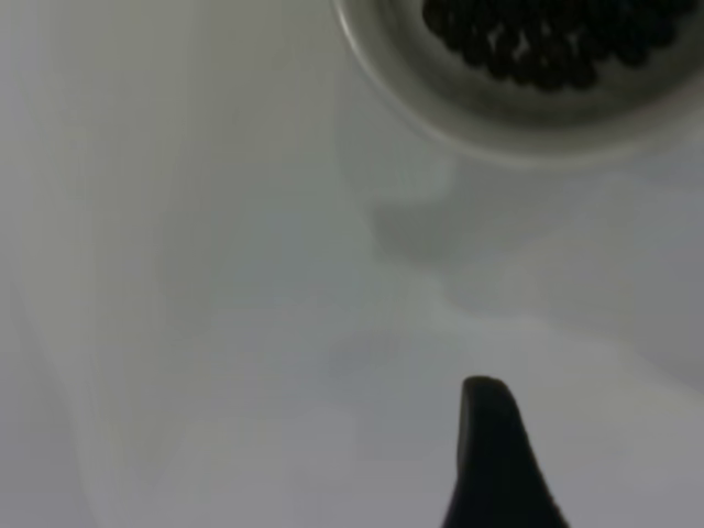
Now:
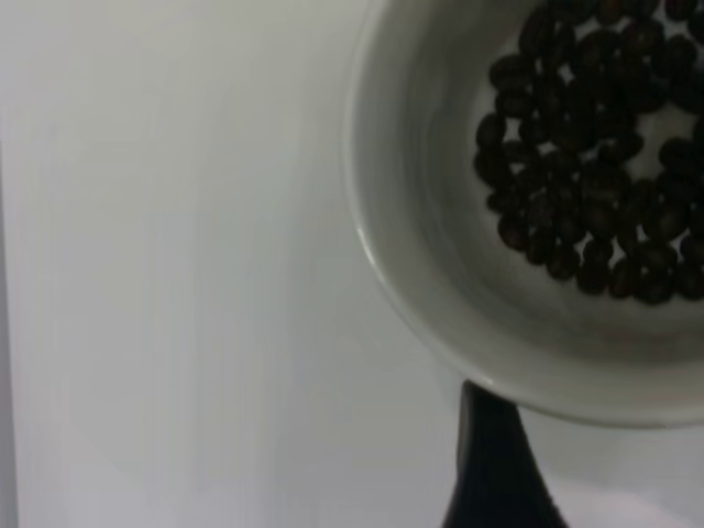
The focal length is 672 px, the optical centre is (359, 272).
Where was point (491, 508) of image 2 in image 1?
on the gripper
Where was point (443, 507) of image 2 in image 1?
on the gripper
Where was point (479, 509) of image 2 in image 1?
on the gripper
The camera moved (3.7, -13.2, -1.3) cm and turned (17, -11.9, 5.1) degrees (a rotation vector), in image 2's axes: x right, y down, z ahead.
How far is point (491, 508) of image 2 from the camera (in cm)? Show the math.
Match in image 1: it moves with the camera, so can't triangulate
Depth ≈ 8.5 cm
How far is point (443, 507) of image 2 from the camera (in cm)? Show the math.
Match in image 1: it moves with the camera, so can't triangulate
Depth ≈ 8.5 cm
